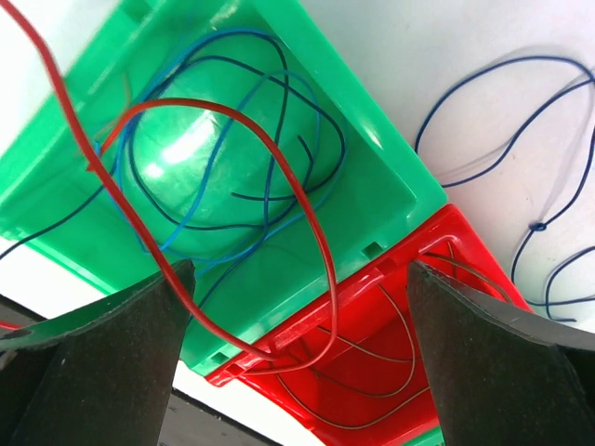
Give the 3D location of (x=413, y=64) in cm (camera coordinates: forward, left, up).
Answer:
(18.5, -5.8, 7.9)

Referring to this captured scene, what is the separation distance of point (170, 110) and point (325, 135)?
3.24 inches

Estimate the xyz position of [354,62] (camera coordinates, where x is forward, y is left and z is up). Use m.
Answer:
(0.183, -0.027, 0.079)

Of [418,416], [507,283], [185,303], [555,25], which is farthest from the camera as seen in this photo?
[418,416]

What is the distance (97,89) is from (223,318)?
119mm

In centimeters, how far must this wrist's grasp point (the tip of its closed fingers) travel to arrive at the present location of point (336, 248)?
2.0

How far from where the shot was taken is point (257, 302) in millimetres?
174

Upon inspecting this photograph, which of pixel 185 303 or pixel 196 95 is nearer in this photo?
pixel 185 303

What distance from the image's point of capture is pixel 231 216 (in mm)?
219

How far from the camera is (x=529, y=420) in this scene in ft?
0.227

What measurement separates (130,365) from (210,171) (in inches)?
5.09

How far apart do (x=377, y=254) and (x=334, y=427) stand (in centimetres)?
16.0

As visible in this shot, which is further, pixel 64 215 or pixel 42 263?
pixel 42 263

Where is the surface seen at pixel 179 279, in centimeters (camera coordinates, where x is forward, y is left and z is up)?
(12.9, 4.3, -2.1)

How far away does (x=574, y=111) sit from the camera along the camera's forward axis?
0.199 meters

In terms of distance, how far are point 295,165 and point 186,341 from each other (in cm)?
11.0

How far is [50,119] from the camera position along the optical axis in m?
0.118

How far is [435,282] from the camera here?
0.376ft

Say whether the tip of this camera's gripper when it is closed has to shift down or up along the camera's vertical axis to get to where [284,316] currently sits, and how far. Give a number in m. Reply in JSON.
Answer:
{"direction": "down", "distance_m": 0.026}

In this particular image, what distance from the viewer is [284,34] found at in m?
0.109

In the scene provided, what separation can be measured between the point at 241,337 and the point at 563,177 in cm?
21.0

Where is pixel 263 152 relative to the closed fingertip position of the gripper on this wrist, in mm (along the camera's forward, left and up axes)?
(51, 19, 54)

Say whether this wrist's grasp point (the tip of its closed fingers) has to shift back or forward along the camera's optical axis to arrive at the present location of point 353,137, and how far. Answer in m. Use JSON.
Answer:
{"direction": "forward", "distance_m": 0.046}

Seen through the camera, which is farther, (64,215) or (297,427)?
(297,427)

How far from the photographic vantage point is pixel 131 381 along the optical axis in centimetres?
9.4

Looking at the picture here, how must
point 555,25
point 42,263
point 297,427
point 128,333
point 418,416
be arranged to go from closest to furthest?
point 128,333 → point 555,25 → point 418,416 → point 42,263 → point 297,427

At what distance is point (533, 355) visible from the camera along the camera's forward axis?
66 mm
